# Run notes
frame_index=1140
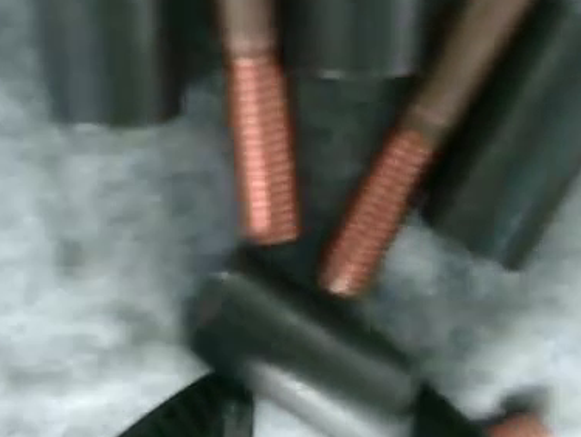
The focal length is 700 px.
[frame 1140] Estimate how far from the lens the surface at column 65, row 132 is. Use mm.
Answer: Approx. 109 millimeters.
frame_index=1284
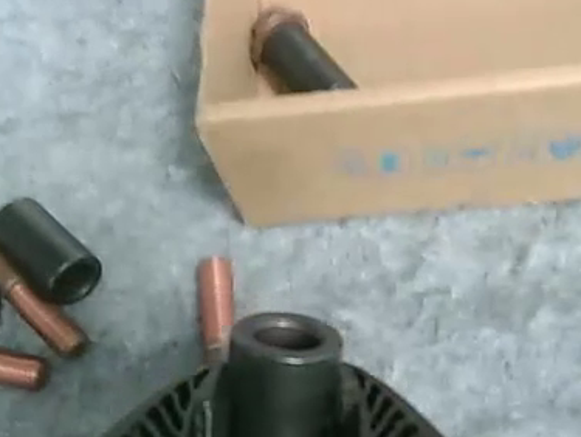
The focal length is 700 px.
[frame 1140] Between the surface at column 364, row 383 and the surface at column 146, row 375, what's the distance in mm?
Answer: Approx. 40 millimeters.
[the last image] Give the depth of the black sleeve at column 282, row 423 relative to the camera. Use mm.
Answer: Approx. 108 millimeters.
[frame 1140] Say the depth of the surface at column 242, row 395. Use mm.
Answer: Approx. 121 millimeters.
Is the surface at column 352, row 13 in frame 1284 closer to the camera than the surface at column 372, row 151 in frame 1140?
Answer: No.
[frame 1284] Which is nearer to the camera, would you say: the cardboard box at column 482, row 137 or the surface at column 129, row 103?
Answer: The cardboard box at column 482, row 137.
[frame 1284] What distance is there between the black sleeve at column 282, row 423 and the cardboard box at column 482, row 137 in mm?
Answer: Approx. 96 millimeters.
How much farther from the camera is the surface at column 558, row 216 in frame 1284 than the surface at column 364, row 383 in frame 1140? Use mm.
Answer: 83 millimeters.
